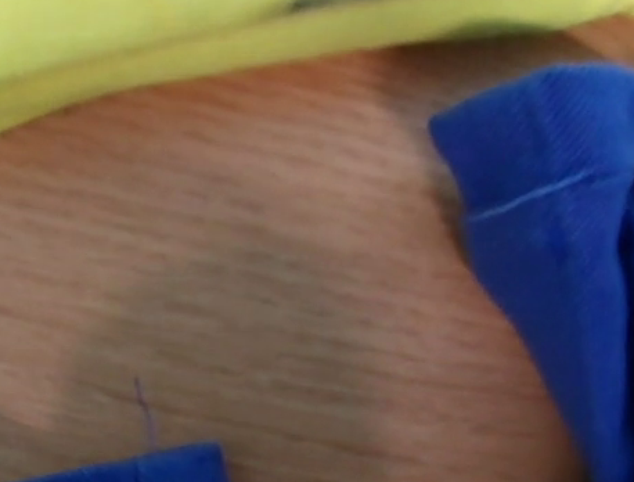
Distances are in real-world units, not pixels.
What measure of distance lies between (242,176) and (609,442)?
9.7cm

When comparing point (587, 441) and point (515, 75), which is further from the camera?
point (515, 75)

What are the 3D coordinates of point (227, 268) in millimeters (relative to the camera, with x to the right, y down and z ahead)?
(-17, 5, 113)

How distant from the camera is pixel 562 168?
10.2 cm

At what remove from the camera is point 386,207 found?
0.120 metres

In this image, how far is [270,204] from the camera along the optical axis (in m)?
0.117

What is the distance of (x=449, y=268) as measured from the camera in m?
0.120

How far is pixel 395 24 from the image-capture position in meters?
0.110

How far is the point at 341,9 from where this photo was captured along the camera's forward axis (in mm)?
105

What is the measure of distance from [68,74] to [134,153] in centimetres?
2.2

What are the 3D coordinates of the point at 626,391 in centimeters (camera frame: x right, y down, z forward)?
(6.9, 3.1, 10.8)

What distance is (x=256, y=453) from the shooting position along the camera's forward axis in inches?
4.20

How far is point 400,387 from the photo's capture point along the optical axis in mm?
114

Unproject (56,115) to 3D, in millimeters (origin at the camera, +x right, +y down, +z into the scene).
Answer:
(-55, -27, 113)

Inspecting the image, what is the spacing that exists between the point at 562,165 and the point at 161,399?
0.089 m

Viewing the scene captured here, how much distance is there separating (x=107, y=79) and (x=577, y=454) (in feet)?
0.429

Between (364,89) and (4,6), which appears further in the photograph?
(364,89)

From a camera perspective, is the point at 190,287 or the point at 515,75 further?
the point at 515,75

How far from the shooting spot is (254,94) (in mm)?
121

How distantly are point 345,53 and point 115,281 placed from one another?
70 millimetres

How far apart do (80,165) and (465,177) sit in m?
0.079
